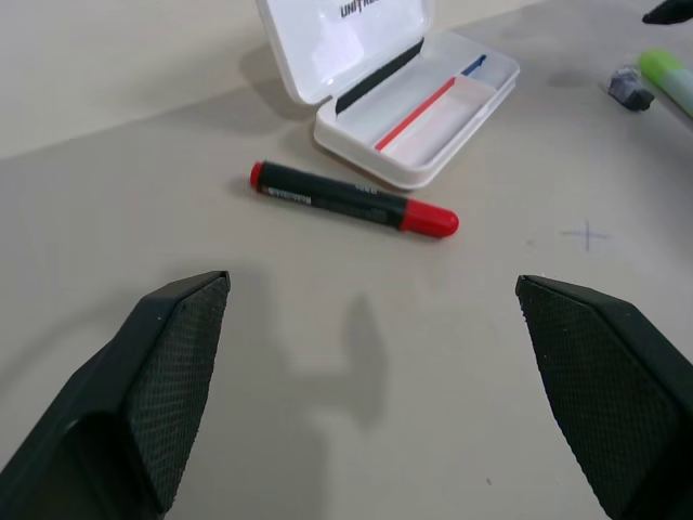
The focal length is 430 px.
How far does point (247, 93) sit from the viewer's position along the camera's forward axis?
31.0cm

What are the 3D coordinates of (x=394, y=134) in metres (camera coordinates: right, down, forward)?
(0.033, -0.086, 0.289)

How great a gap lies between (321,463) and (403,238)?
12.7cm

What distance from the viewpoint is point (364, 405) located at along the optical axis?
0.603 ft

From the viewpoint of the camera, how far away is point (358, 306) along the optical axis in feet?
0.701

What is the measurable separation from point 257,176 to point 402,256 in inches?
3.67

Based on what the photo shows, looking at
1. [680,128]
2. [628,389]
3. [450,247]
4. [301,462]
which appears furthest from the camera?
[680,128]

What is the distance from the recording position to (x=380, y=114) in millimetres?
305

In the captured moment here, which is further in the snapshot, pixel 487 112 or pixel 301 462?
pixel 487 112

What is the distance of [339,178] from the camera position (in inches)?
10.49

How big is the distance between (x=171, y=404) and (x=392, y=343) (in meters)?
0.143

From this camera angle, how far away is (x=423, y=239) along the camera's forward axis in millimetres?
244

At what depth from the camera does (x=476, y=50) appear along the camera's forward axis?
0.373 metres

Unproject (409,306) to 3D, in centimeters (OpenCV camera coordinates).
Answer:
(3.3, 2.3, 21.6)

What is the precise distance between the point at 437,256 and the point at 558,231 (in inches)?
3.04

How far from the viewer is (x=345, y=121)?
290 mm

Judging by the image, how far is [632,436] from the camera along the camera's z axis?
6.4cm

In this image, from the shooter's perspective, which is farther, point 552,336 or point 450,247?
point 450,247

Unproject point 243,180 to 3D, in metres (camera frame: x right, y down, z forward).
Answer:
(-0.062, -0.049, 0.259)

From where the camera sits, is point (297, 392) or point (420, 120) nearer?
point (297, 392)

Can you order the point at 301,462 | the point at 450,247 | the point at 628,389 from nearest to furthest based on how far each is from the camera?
the point at 628,389 → the point at 301,462 → the point at 450,247

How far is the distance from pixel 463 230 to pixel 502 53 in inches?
8.88

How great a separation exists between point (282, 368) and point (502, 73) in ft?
1.015
